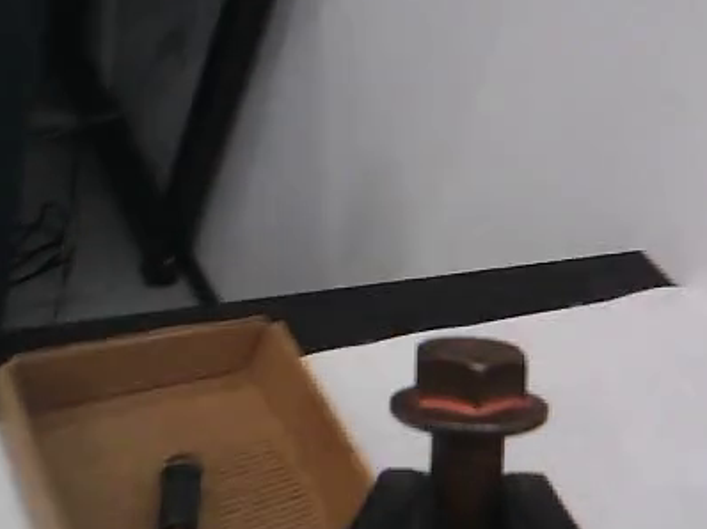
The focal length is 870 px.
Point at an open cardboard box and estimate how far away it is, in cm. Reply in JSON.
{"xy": [130, 363], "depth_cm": 48.4}
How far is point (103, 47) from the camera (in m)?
1.812
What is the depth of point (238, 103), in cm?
147.3
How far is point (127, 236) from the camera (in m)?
1.670
